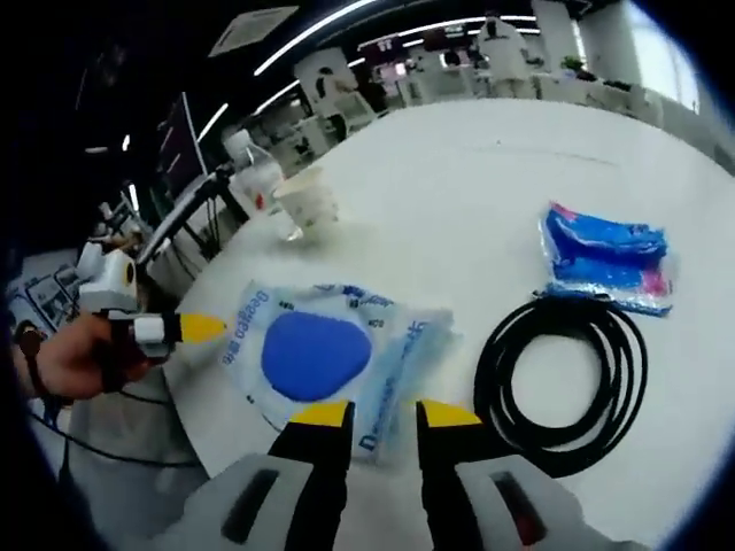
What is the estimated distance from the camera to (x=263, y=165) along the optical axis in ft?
0.866

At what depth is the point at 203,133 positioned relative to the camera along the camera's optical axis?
317.2cm

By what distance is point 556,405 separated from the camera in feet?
0.340

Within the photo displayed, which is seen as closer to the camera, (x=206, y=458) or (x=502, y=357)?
(x=502, y=357)

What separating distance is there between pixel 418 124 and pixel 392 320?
635 mm

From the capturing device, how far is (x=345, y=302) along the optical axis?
205 mm

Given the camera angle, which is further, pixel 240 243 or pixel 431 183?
pixel 240 243

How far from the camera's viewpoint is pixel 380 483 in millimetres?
113

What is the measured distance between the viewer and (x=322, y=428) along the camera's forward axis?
0.257 ft

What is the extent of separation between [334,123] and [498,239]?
10.808 feet

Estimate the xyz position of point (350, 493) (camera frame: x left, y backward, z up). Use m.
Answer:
(0.017, -0.112, -0.132)

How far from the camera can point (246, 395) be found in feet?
0.615

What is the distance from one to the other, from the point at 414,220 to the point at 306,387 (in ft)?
0.669

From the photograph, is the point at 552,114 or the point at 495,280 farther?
the point at 552,114

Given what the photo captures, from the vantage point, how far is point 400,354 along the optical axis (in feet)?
0.521

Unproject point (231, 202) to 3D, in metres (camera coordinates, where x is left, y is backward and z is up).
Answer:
(0.441, -0.604, 0.253)

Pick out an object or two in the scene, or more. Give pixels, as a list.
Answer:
- black cable coil (563, 367)
- blue wrapped pack (603, 258)

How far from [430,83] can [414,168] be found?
222.9cm
